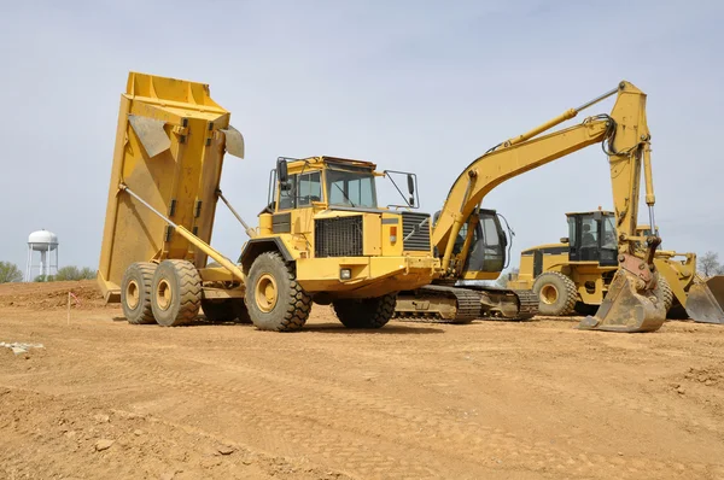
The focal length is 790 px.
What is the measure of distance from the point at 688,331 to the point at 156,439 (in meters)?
11.6

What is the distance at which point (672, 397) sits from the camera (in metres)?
6.94

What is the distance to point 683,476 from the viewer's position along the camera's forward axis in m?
4.88

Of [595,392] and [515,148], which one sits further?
[515,148]

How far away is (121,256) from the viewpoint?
49.7 ft

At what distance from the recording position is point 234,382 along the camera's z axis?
23.0ft

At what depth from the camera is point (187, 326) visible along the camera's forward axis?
46.6ft

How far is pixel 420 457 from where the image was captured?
4.96m

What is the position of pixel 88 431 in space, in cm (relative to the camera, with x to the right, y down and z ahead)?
(-184, 129, 534)

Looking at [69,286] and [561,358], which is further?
[69,286]

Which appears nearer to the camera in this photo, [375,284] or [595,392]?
[595,392]

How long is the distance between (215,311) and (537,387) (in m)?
9.63

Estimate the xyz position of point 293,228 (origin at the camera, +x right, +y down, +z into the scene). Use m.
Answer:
(-1.07, -0.18, 12.47)

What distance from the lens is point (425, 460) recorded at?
4918mm

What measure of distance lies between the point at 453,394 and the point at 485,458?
1.59 m

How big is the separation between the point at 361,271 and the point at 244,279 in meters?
2.57

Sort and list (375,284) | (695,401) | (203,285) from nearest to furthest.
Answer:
(695,401) < (375,284) < (203,285)

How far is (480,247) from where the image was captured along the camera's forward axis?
1673cm

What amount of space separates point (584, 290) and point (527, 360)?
10943 mm

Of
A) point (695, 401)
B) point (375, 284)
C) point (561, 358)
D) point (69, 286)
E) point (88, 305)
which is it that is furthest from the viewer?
point (69, 286)

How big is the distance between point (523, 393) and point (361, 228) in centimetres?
506

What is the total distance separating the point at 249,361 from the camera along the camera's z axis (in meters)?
8.38

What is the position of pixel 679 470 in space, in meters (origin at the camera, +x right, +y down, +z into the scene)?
(2.00, 1.46, 4.98)
